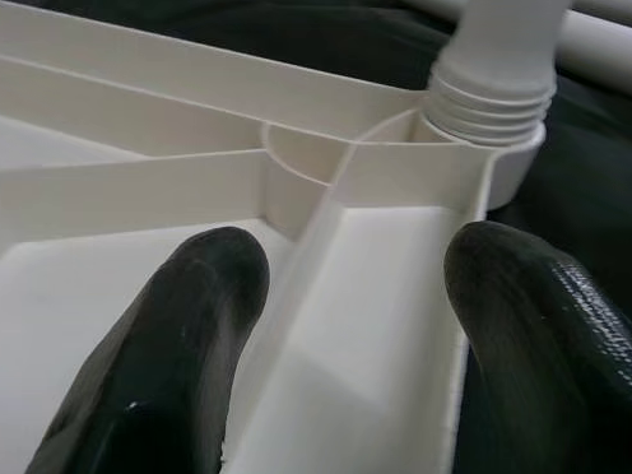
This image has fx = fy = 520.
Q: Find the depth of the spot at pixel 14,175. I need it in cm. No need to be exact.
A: About 18 cm
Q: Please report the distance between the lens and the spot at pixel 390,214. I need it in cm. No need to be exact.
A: About 21 cm
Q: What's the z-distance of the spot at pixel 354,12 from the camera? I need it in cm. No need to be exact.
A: About 38 cm
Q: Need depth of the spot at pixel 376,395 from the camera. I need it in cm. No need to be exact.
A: About 14 cm
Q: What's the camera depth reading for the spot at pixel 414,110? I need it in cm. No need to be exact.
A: About 23 cm
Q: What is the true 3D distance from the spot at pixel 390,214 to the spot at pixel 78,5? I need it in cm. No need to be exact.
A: About 29 cm
